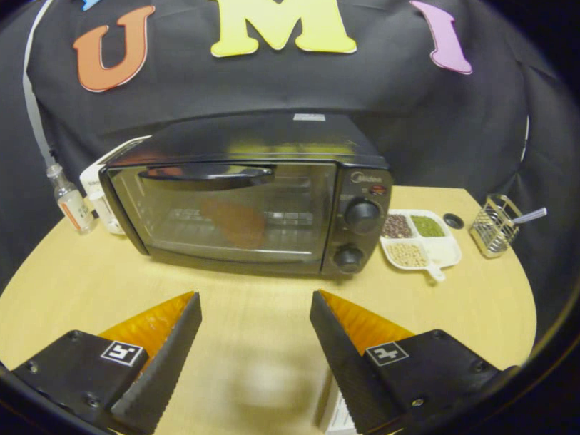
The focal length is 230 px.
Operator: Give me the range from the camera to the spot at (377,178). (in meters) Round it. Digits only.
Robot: 0.20
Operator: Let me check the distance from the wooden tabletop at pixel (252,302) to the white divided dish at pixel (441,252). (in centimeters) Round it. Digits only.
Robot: 32
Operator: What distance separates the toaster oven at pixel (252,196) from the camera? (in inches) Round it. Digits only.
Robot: 9
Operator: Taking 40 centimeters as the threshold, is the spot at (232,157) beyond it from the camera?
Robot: no
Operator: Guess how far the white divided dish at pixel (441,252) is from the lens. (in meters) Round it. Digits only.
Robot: 0.32
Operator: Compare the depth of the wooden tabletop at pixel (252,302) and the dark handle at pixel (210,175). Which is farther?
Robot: wooden tabletop
